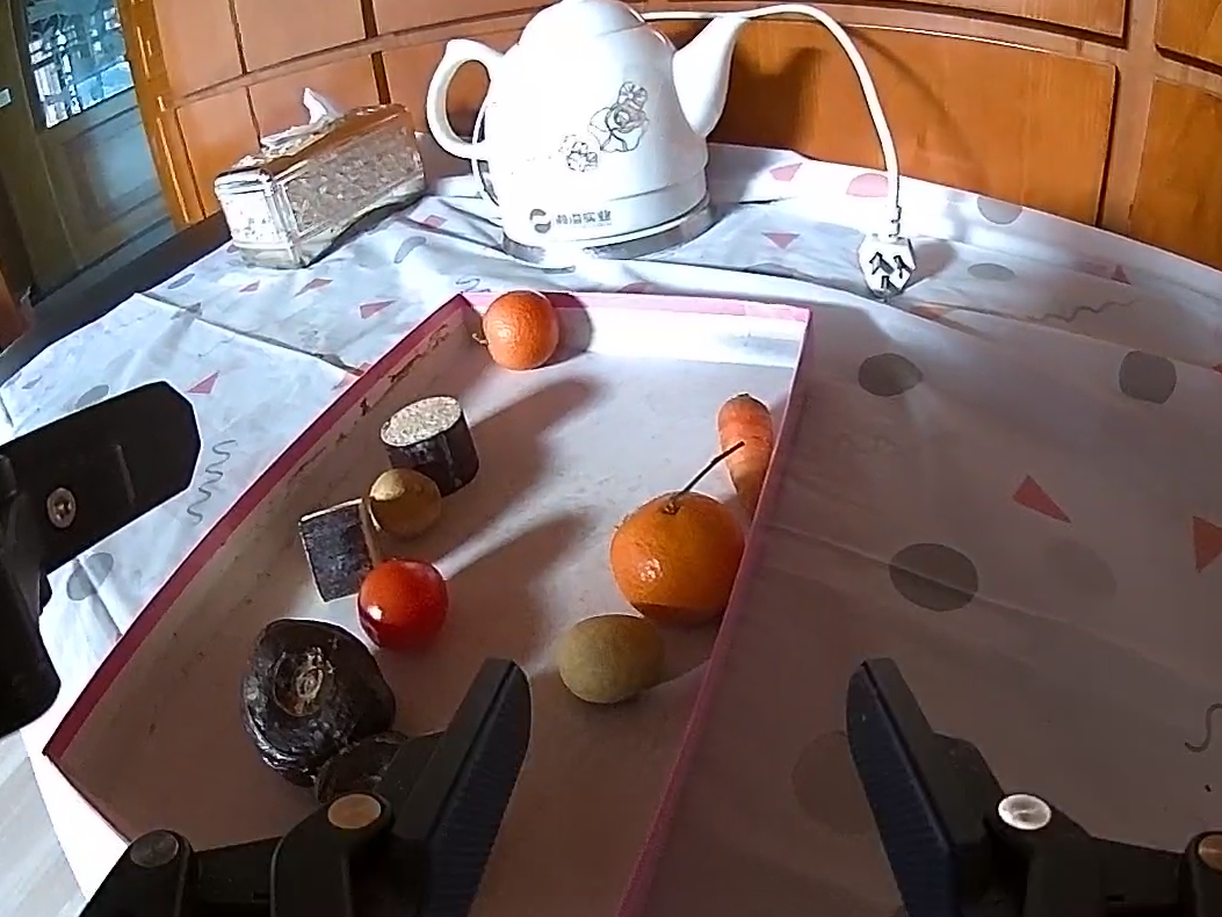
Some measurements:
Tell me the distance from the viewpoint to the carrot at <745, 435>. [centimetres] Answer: Approximately 26 centimetres
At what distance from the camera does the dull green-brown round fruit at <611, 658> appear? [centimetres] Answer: Approximately 18 centimetres
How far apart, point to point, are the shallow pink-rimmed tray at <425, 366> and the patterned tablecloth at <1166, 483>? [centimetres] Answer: Approximately 35 centimetres
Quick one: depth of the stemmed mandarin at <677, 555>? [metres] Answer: Approximately 0.20 metres
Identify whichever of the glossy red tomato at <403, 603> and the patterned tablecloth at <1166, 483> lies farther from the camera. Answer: The patterned tablecloth
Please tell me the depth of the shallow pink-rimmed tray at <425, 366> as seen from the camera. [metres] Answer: Approximately 0.33 metres
